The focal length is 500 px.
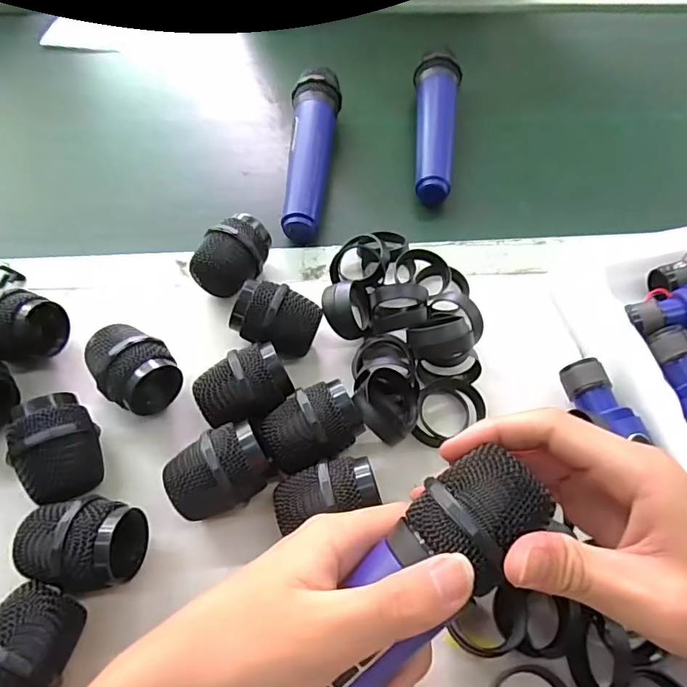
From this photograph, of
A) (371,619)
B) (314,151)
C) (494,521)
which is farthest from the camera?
(314,151)

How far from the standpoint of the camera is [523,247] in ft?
1.424

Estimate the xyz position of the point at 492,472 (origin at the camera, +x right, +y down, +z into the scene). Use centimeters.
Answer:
(5.9, 5.1, 19.9)

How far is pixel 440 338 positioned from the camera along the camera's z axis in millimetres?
339

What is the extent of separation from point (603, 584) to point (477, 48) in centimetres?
63.6

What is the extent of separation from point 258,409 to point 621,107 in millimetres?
557

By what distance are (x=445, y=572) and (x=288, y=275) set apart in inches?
11.18

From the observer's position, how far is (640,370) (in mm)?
335

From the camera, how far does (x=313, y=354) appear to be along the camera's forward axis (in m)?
0.373

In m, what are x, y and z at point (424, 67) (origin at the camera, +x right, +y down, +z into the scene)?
(0.085, -0.290, 0.523)

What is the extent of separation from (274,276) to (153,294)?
0.096 m

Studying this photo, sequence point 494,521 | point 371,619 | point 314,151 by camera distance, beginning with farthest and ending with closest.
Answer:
point 314,151 → point 494,521 → point 371,619

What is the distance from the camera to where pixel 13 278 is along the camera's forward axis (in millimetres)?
389

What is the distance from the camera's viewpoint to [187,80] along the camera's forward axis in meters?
0.600

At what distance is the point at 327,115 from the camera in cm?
48.5

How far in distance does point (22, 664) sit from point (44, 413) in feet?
0.411

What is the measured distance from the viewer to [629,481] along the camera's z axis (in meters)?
0.193

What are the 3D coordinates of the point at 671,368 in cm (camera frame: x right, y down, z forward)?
(21.7, 1.7, 33.0)

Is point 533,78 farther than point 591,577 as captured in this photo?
Yes

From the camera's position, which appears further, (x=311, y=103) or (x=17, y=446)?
(x=311, y=103)

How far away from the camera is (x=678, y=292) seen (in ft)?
1.166

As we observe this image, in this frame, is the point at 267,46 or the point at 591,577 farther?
the point at 267,46

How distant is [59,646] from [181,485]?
0.307ft
